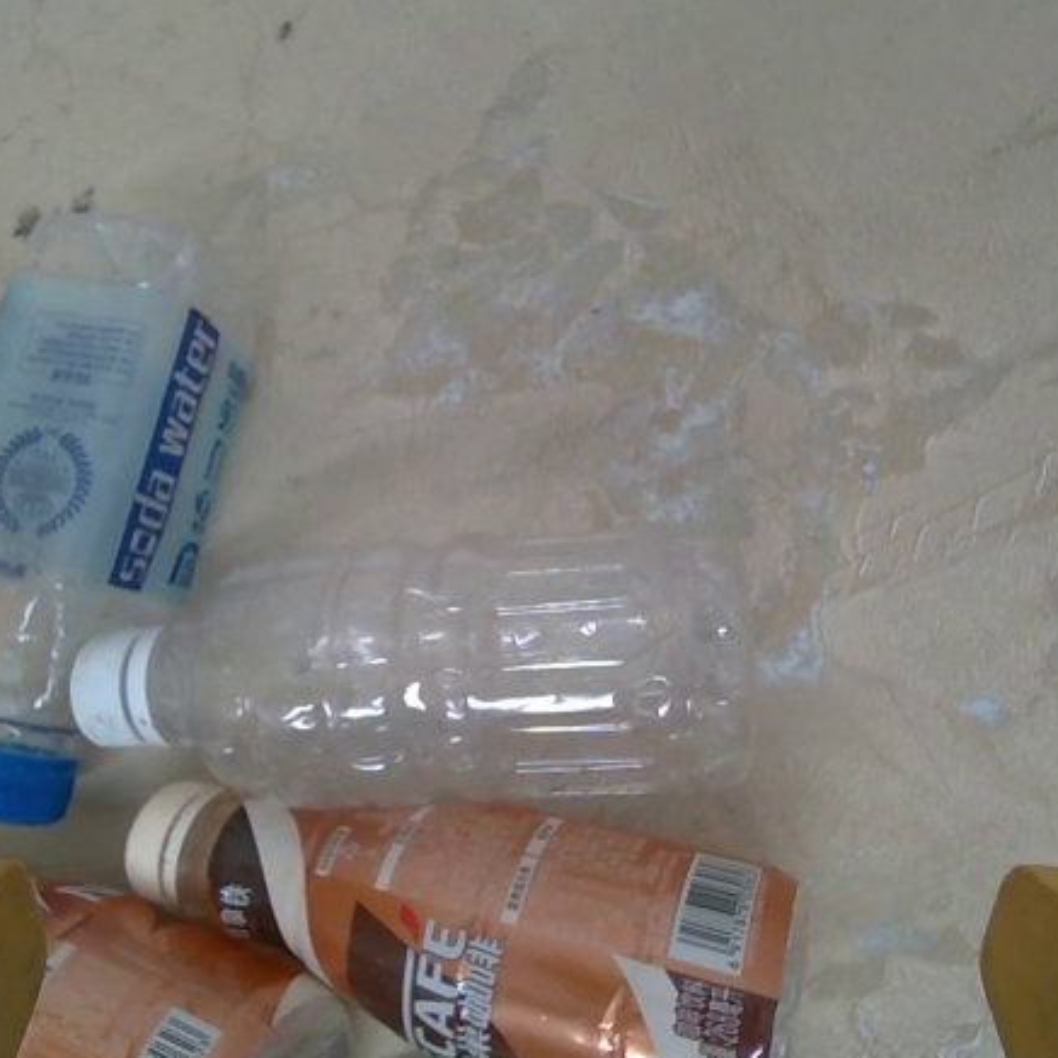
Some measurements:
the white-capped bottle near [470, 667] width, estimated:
0.06 m
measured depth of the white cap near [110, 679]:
0.23 m
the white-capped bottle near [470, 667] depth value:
0.20 m
